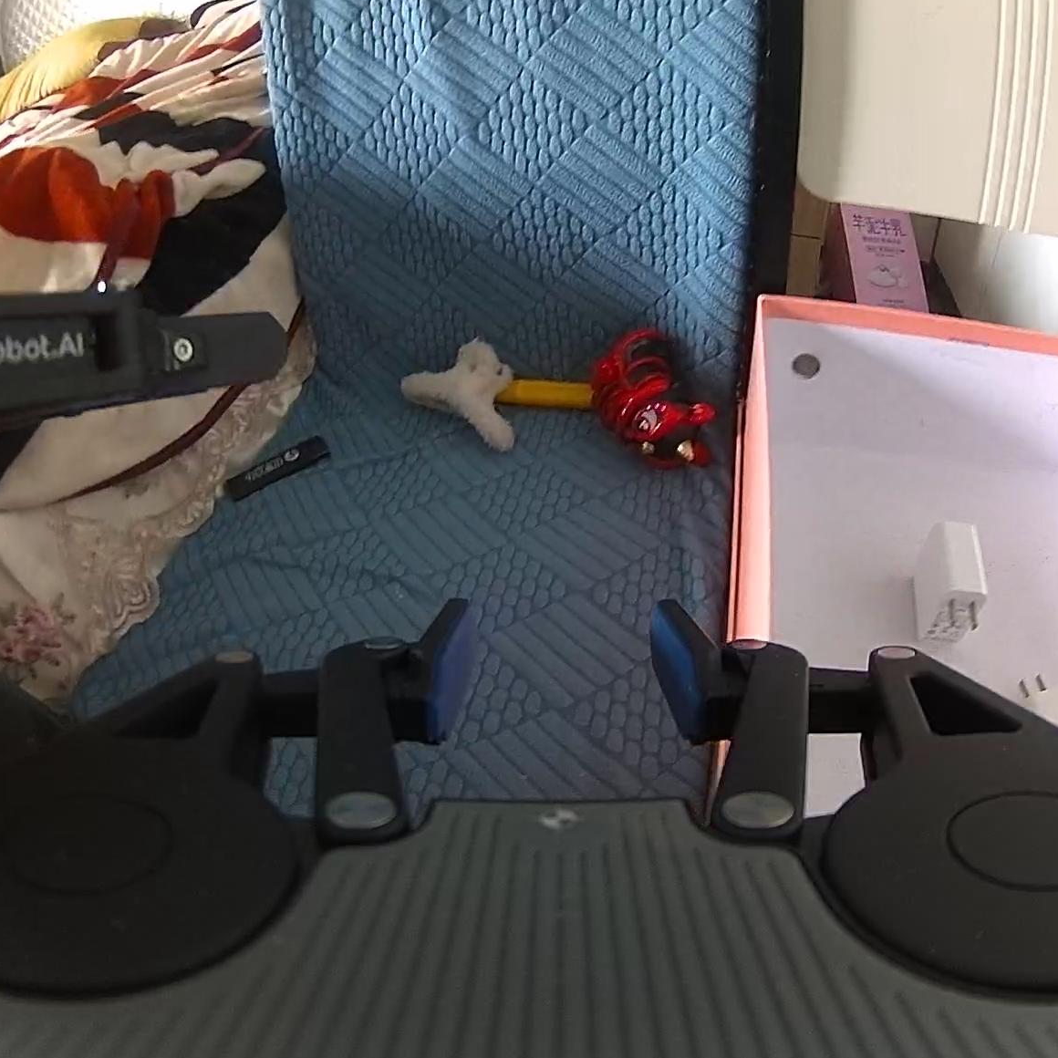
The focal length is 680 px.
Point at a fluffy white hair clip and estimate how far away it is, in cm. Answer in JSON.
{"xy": [469, 392], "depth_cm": 48.0}
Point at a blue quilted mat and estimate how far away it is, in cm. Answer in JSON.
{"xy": [514, 210], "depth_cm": 44.2}
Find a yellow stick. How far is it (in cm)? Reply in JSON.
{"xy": [551, 394], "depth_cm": 50.7}
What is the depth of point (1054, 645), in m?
0.31
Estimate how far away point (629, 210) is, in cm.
42.2
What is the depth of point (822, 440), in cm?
44.8
